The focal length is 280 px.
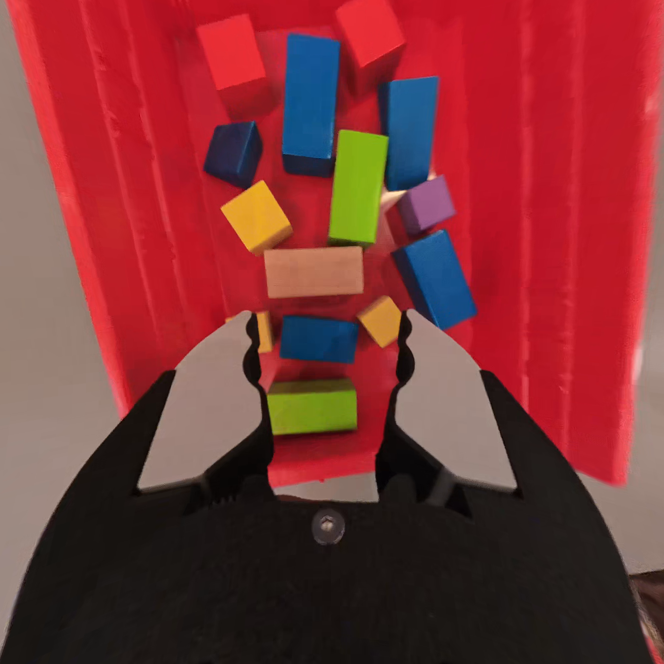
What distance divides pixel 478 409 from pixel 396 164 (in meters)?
0.171

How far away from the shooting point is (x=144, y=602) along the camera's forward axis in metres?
0.041

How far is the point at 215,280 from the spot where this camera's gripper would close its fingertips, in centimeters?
9.6

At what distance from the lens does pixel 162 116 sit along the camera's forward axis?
149 mm

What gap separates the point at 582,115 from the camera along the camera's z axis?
4.88 inches

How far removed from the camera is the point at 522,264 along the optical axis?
163 millimetres

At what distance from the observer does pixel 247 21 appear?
0.148m

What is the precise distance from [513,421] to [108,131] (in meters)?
0.177

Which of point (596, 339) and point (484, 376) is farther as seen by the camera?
point (596, 339)

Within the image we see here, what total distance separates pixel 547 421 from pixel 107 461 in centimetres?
20.2

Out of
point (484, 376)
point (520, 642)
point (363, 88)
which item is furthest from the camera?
point (363, 88)

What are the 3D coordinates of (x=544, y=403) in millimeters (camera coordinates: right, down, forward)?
(123, 41, 161)

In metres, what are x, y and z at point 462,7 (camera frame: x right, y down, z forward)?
(0.080, -0.201, 0.172)

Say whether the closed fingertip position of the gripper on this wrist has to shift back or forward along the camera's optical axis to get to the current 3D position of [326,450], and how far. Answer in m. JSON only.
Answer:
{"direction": "forward", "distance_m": 0.038}

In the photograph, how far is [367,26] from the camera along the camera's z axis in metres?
0.153

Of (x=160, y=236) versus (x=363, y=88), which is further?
(x=363, y=88)

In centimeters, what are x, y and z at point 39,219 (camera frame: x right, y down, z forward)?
(-19.5, -7.5, 18.5)

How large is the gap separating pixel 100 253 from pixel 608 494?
1.364ft

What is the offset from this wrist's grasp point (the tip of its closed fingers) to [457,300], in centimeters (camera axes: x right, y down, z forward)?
(8.4, -1.1, 4.0)

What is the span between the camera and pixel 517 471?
0.061 meters

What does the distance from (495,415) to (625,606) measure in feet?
0.121

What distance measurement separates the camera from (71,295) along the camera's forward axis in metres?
0.195

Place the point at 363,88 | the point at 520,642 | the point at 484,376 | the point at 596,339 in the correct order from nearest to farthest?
the point at 520,642
the point at 484,376
the point at 596,339
the point at 363,88

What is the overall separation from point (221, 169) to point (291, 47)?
7.4cm

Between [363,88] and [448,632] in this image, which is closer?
[448,632]

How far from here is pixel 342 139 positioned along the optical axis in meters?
0.162

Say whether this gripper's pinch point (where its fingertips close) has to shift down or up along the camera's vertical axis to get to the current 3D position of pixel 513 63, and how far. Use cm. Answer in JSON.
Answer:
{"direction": "up", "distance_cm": 13.6}
